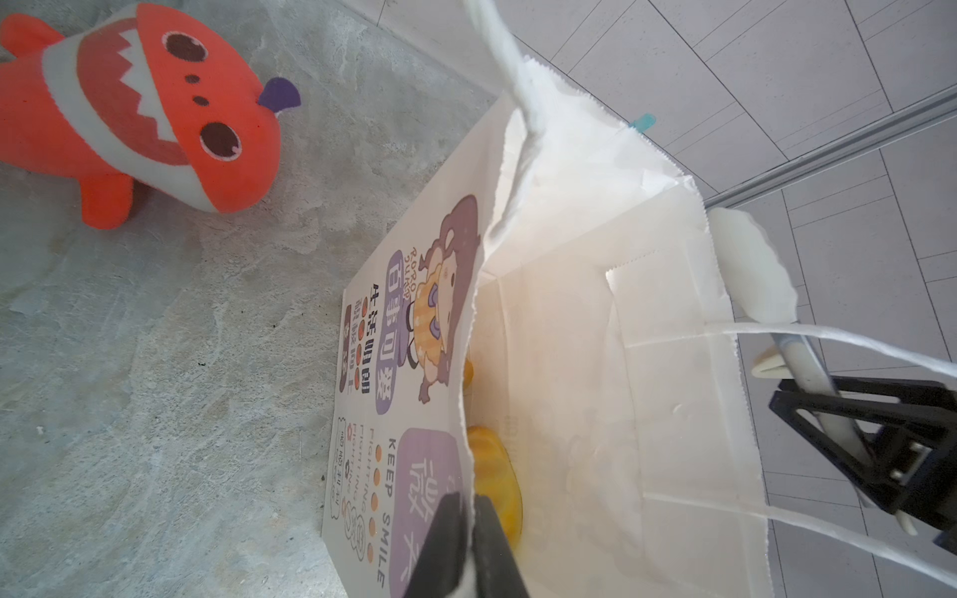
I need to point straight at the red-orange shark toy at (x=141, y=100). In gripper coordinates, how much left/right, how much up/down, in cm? 19.8 to the left / 10.3 up
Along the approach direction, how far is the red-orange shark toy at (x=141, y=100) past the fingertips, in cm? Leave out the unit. 17.8
